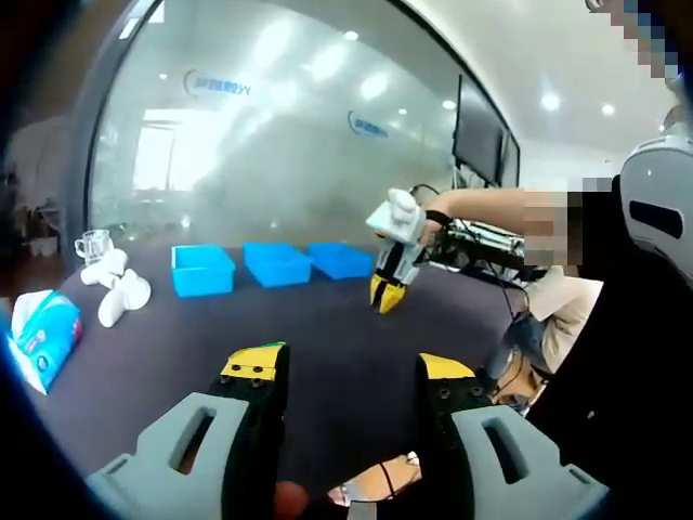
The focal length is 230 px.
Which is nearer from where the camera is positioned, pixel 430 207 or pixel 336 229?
pixel 430 207

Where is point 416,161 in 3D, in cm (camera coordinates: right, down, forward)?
(34.9, -48.5, 116.9)

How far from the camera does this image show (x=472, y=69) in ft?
4.560

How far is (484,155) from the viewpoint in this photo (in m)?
0.891

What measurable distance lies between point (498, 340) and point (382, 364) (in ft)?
0.747

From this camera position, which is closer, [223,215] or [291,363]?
[291,363]

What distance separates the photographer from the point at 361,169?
946 millimetres

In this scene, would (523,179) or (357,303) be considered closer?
(357,303)

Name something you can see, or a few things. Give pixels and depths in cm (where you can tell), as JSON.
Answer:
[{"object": "tissue pack", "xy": [43, 336]}, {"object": "dark desk", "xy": [325, 325], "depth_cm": 33.0}]

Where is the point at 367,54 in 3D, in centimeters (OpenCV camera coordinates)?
(6.8, -91.0, 78.4)

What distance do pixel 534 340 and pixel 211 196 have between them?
4.402 feet

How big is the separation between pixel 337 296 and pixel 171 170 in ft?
1.984

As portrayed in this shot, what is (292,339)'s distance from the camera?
0.918ft

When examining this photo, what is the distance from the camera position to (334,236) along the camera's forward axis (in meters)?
0.949

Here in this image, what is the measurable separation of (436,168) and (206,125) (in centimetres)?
126.2

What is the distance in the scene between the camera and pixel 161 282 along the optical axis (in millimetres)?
336

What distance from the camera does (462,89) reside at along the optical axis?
659mm

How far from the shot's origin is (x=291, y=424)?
5.94 inches
